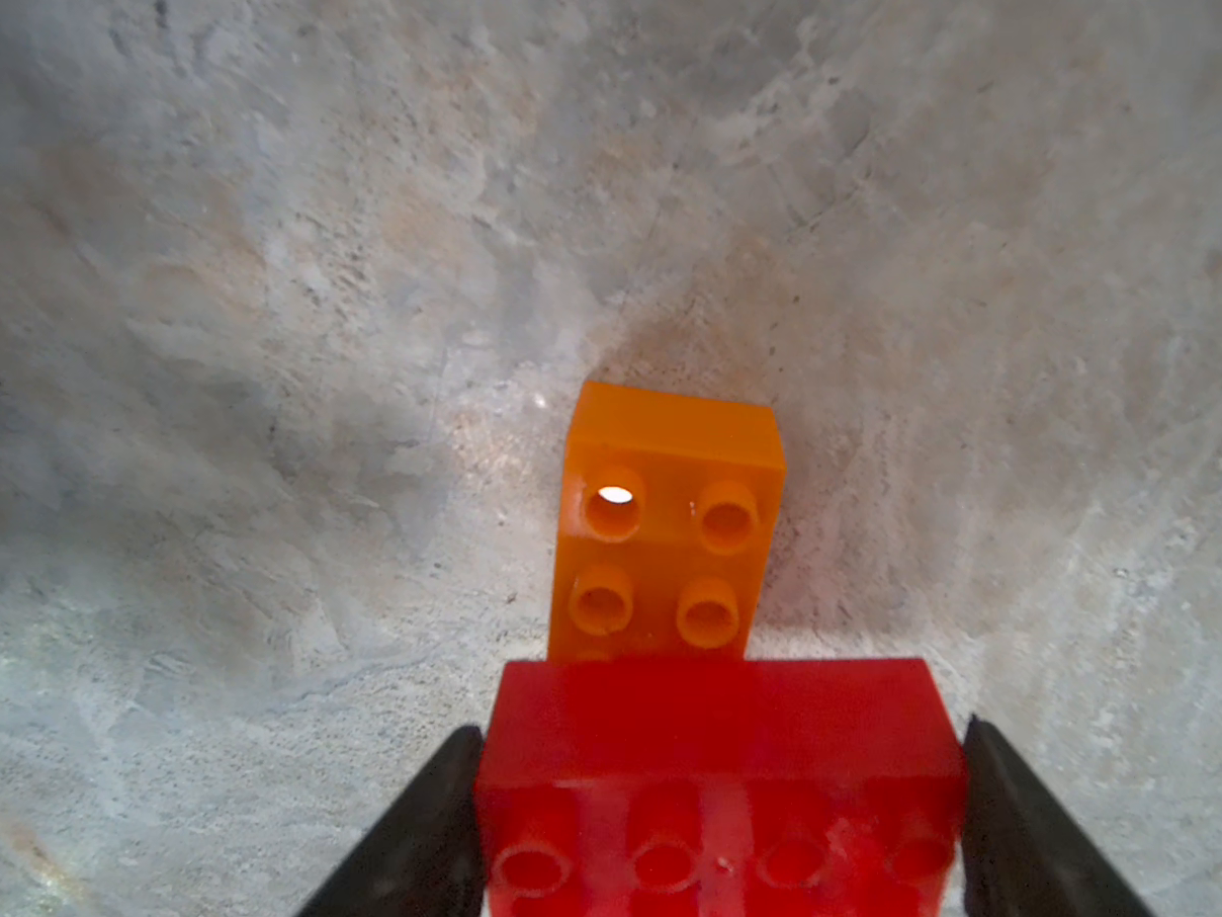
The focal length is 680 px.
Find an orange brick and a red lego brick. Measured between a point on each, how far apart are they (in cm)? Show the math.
Orange brick: pixel (674, 467), depth: about 8.8 cm
Red lego brick: pixel (694, 800), depth: about 7.8 cm
Difference in the image plane: about 3.4 cm
Depth difference = 8.8 - 7.8 = 1.0 cm
Straight-line distance = sqrt(difference in the image plane^2 + depth difference^2) = sqrt(3.4^2 + 1.0^2) = 3.5 cm
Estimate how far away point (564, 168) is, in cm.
10.2
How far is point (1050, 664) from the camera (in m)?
0.14
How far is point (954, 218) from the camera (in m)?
0.11
